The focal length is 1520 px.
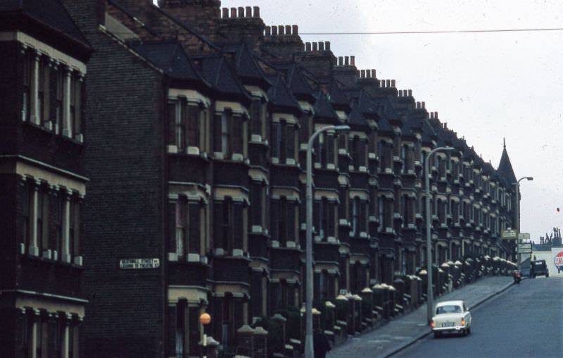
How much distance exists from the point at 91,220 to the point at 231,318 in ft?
24.8

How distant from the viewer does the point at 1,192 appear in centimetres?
4103

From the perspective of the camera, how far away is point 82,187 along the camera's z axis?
46531mm

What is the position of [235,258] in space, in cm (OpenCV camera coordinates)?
(-182, 315, 5978)

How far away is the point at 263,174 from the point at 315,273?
12363mm

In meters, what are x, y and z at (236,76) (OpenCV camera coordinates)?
(-1.83, -4.12, 61.09)

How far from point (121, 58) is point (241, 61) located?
10.3 m

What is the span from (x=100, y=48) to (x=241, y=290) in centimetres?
1146

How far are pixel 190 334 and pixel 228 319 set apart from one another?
15.5ft

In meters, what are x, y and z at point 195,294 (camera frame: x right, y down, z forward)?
(-3.14, 4.19, 55.28)

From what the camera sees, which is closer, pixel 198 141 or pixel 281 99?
pixel 198 141

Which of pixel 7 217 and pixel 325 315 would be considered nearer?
pixel 7 217

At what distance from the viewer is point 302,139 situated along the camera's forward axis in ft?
241

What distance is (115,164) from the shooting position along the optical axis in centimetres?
5544

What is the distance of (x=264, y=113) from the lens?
213ft

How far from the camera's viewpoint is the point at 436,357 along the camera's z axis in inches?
2340

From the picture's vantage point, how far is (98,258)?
5531cm

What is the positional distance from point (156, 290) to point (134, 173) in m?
4.35

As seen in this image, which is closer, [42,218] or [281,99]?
[42,218]

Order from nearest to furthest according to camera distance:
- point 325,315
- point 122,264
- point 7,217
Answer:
point 7,217
point 122,264
point 325,315

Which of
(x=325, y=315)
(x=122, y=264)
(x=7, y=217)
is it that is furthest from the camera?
(x=325, y=315)

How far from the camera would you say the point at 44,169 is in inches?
1697

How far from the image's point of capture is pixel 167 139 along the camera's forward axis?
55375 mm
